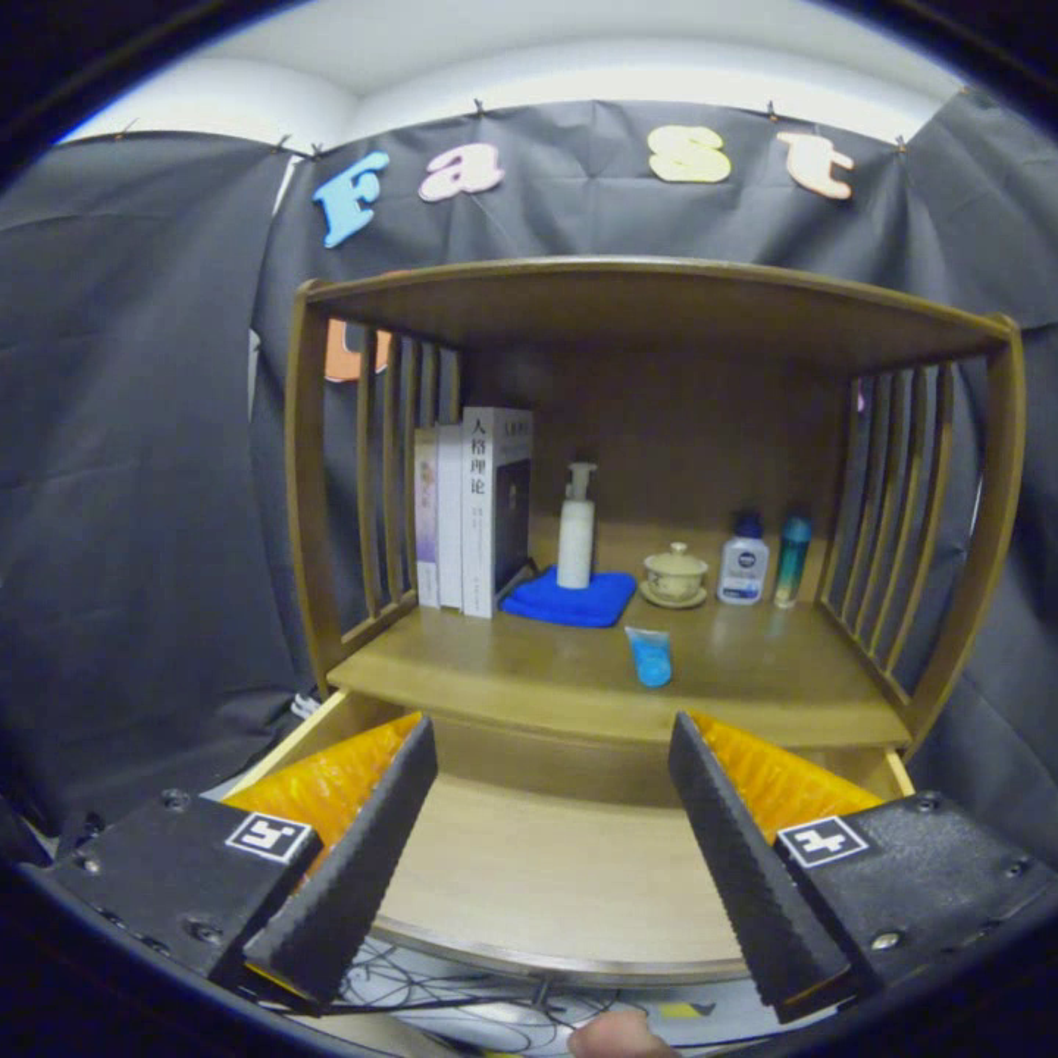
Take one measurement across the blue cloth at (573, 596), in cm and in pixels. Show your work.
Actual span ~ 13.8 cm
Opposite edges: (513, 591), (627, 602)
Span in pixels = sqrt((627 - 513)**2 + (602 - 591)**2) = 115 px
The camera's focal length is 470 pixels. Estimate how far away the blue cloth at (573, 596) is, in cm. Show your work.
Depth = focal length * actual span / span in pixels = 470 * 13.8 / 115 = 56.4 cm
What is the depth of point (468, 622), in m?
0.524
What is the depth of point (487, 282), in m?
0.313
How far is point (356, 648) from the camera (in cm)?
42.8
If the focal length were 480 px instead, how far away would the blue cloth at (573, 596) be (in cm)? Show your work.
Depth = focal length * actual span / span in pixels = 480 * 13.8 / 115 = 57.6 cm
